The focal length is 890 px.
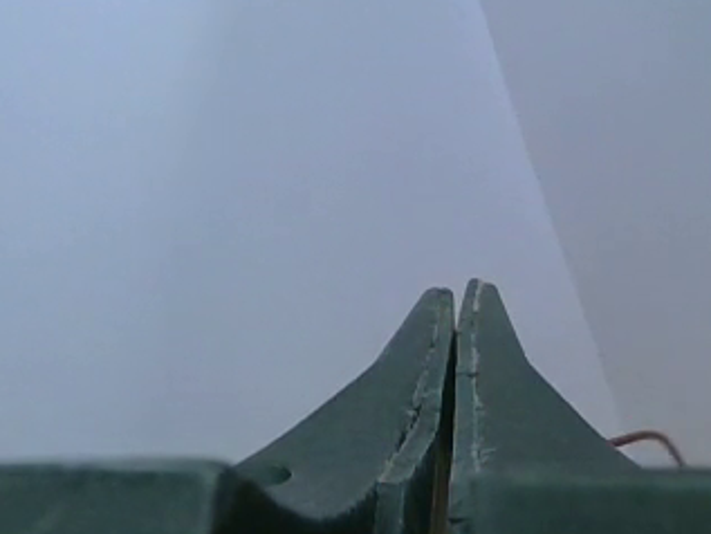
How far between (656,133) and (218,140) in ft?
1.303

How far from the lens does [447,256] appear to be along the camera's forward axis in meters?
0.901

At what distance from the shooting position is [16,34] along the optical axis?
29.34 inches

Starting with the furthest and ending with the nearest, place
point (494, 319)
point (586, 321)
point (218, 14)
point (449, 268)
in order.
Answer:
point (586, 321)
point (449, 268)
point (218, 14)
point (494, 319)

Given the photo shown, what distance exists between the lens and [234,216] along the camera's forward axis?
2.669 feet

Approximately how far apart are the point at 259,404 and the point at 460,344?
2.371ft

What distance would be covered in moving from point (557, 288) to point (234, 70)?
41.4 centimetres

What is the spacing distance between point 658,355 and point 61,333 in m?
0.573

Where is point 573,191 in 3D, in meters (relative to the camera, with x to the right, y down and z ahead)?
(0.231, -0.079, 0.920)

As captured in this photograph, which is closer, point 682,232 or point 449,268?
point 682,232

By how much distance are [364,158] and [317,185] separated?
55mm

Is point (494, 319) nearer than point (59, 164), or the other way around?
point (494, 319)

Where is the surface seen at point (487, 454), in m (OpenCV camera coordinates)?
(0.012, 0.017, 0.080)

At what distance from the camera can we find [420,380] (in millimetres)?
102

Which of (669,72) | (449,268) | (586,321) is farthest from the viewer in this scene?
(586,321)

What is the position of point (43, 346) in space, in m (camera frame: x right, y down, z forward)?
(-0.246, 0.062, 0.761)

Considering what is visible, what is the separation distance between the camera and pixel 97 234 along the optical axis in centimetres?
77.7

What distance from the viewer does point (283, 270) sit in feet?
2.722

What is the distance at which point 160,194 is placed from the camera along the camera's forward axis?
2.605 ft

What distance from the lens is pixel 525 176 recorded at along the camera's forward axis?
3.086 ft

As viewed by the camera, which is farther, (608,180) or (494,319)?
(608,180)

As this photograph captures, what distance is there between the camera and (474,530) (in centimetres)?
3.3

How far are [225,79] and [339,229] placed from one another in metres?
0.172
